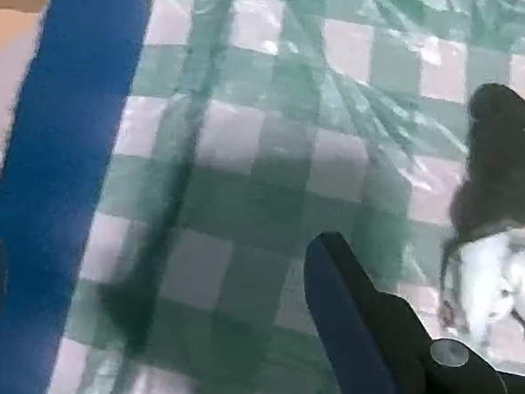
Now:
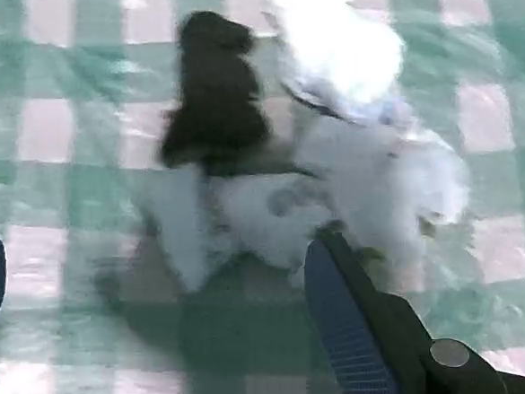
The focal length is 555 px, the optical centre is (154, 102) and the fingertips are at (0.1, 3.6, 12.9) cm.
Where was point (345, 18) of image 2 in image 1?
out of view
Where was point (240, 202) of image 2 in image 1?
out of view
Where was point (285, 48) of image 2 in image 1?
out of view
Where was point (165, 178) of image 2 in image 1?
[476, 241]
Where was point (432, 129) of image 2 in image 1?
out of view
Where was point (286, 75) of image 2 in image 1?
out of view
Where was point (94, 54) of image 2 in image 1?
[390, 98]
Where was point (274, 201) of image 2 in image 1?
out of view
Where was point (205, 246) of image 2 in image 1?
[490, 308]
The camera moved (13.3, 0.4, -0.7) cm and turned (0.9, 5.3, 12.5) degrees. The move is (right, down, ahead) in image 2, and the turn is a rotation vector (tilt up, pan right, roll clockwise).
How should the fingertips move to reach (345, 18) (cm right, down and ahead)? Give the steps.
In image 1: out of view, so can't triangulate
Depth by eye ≈ 23.6 cm
Right of the camera ≈ 8.6 cm
Down from the camera ≈ -3.8 cm
From the fingertips = (right, down, depth) - fingertips = (8.6, -3.8, 23.6) - (0.1, 3.6, 12.9) = (8.5, -7.4, 10.7) cm
Between the fingers? no
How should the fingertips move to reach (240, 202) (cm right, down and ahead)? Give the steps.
In image 1: out of view, so can't triangulate
Depth by eye ≈ 22.5 cm
Right of the camera = (x - centre x) · depth / focal length = (240 - 154) · 22.5 / 555 = 3.5 cm
Down from the camera = (y - centre y) · depth / focal length = (202 - 102) · 22.5 / 555 = 4.1 cm
From the fingertips = (right, down, depth) - fingertips = (3.5, 4.1, 22.5) - (0.1, 3.6, 12.9) = (3.4, 0.5, 9.6) cm
Between the fingers? no
